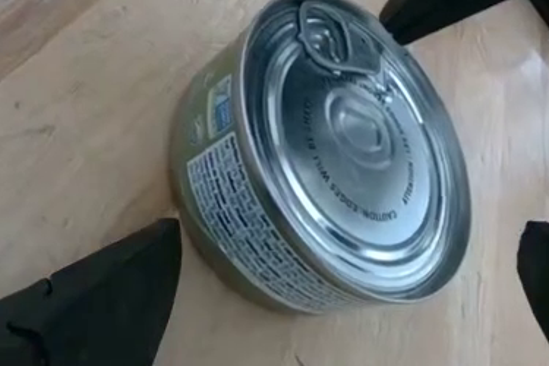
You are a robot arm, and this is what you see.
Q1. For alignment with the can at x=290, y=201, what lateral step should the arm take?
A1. 1.3 centimetres left

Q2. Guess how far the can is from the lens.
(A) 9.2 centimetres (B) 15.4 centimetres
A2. (A) 9.2 centimetres

